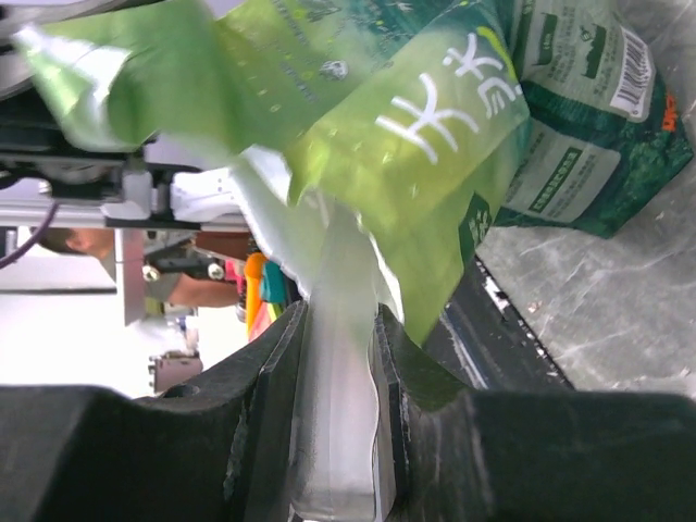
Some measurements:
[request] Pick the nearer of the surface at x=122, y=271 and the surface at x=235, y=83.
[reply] The surface at x=235, y=83.
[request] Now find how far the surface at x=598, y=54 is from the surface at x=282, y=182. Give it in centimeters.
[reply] 13.6cm.
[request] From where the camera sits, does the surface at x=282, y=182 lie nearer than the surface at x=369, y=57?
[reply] Yes.
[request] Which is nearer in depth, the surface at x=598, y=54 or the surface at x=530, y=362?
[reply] The surface at x=598, y=54.
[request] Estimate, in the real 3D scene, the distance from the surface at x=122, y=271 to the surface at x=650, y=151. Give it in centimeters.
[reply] 91.3cm.
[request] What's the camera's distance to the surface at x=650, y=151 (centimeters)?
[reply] 18.5cm.
